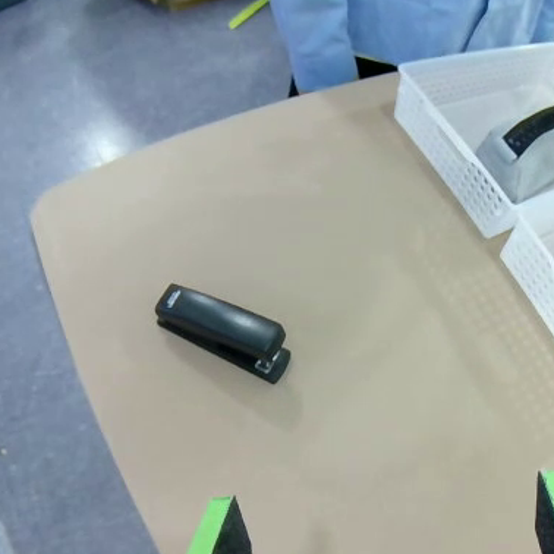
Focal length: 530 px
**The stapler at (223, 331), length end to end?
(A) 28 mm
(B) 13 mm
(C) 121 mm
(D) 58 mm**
(C) 121 mm

